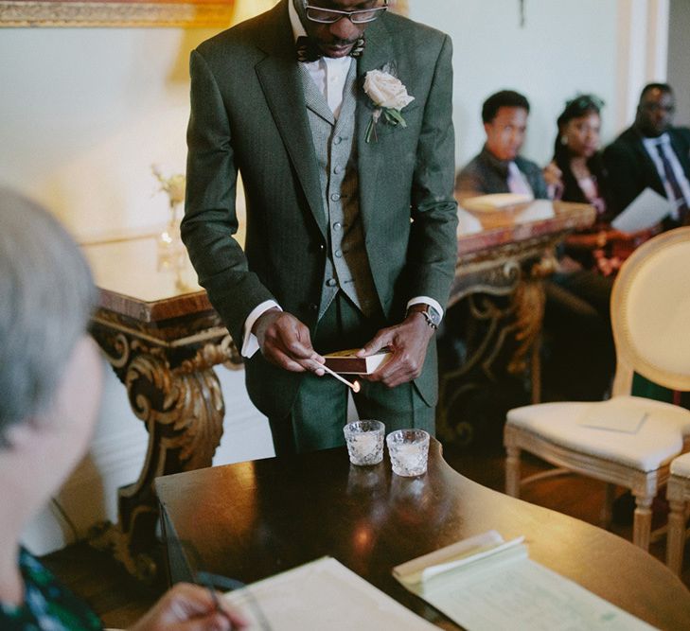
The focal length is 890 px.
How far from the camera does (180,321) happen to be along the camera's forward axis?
244 centimetres

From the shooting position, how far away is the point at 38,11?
2.77m

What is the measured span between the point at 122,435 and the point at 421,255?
61.8 inches

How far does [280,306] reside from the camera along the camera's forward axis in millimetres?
2029

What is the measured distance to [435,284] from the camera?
202 centimetres

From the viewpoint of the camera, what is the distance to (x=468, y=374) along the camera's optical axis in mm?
4242

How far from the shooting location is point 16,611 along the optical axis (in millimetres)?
898

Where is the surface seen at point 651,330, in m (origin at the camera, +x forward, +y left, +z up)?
(2.90, -1.00, -0.05)

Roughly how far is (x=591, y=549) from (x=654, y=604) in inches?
6.3

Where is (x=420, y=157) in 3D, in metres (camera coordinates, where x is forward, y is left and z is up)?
(2.04, -0.17, 0.36)

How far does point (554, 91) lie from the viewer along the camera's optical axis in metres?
4.78

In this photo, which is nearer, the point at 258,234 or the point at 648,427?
the point at 258,234

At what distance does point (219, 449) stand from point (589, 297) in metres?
1.86

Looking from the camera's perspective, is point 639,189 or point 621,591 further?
point 639,189

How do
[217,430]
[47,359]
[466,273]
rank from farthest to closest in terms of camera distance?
1. [466,273]
2. [217,430]
3. [47,359]

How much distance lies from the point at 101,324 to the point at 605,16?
12.2 ft

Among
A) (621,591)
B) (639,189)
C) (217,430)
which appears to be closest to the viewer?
(621,591)

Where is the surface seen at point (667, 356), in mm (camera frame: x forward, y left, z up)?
(2842, -1029, -130)

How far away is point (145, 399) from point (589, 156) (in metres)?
2.89

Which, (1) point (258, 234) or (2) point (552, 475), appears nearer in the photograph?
(1) point (258, 234)

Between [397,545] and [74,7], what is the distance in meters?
2.17

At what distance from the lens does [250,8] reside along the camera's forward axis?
10.1 feet

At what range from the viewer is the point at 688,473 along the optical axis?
7.83 ft
